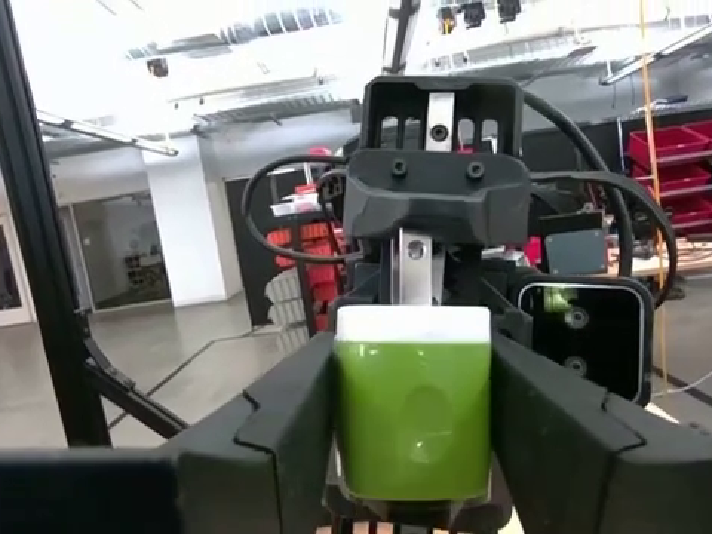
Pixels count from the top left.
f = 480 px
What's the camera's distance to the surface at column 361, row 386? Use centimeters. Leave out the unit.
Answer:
9.0
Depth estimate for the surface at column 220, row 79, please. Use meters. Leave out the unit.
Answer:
4.527
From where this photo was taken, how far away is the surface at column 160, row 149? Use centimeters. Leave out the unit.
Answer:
541.9
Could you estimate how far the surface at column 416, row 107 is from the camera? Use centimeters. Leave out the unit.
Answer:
18.1
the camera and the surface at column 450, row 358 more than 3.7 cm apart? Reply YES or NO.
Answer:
YES
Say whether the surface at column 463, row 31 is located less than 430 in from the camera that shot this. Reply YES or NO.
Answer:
YES
